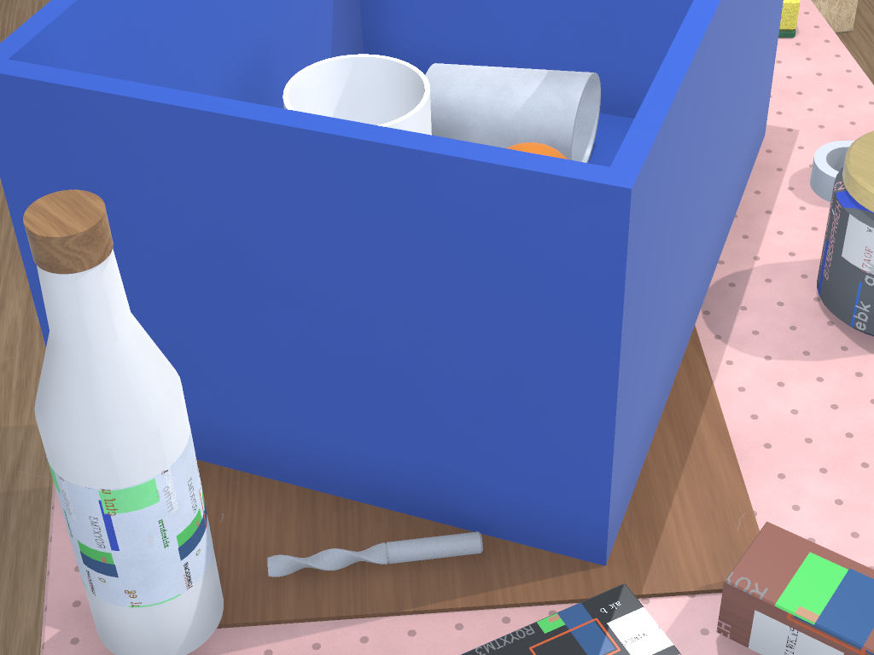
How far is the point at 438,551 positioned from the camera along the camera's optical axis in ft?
2.293

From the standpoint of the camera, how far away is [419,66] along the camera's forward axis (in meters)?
1.033

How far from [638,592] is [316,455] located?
6.74 inches

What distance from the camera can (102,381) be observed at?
56.4 centimetres

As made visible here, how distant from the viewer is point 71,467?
0.585 meters

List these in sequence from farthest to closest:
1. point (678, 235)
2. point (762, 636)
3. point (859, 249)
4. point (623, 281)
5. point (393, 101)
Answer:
point (393, 101) → point (859, 249) → point (678, 235) → point (762, 636) → point (623, 281)

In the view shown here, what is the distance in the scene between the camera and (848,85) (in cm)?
103.2

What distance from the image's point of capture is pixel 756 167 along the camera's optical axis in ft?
3.141

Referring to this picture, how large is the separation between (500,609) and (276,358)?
0.521 feet

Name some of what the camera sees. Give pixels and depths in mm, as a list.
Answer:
- bottle [119, 443]: 574 mm

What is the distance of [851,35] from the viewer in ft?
7.492

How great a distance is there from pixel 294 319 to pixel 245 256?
38 millimetres

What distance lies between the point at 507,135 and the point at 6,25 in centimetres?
169.9

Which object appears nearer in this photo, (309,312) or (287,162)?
(287,162)

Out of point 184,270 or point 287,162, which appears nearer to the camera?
point 287,162

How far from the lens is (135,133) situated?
63.2cm

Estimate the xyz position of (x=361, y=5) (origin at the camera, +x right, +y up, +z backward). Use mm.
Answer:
(-53, 226, -1019)

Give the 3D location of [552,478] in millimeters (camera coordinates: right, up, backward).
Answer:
(54, -70, -674)
